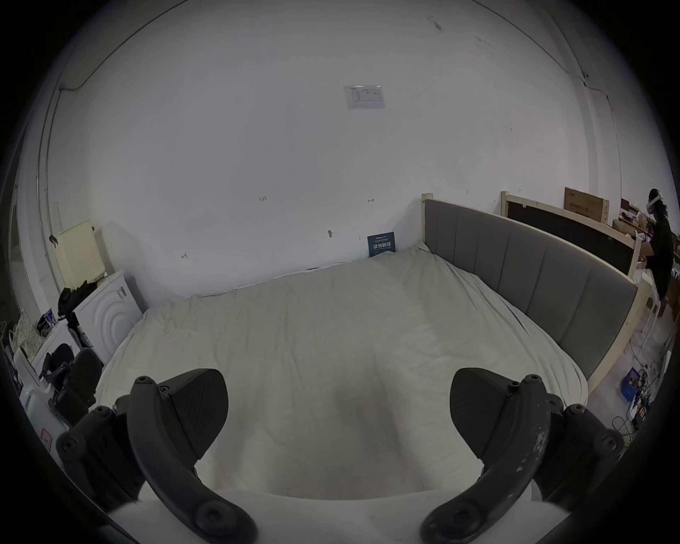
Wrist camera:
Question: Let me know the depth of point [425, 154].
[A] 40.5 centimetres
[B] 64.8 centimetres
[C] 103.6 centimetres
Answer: [C] 103.6 centimetres

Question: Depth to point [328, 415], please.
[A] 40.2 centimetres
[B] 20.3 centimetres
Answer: [A] 40.2 centimetres

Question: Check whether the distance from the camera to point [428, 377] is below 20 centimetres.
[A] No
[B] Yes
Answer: [A] No

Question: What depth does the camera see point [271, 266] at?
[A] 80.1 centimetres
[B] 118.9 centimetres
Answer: [B] 118.9 centimetres

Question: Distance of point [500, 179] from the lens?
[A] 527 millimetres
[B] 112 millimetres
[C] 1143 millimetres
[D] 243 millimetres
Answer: [C] 1143 millimetres

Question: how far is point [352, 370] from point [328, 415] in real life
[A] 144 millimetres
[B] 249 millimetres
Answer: [A] 144 millimetres

